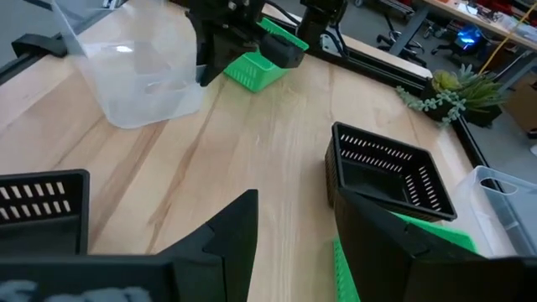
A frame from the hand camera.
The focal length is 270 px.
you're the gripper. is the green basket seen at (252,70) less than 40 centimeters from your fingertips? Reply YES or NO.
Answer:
YES
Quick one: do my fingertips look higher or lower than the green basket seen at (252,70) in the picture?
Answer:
In the picture, the fingertips appear lower than the green basket seen at (252,70).
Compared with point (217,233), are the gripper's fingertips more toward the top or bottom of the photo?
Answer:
The gripper's fingertips are closer to the top edge than point (217,233).
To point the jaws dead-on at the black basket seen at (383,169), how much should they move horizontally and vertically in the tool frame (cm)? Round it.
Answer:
It's 16 centimeters to the right and 11 centimeters down in the gripper's frame.
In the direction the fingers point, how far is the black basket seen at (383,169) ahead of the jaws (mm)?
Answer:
280 millimeters along the approach axis.
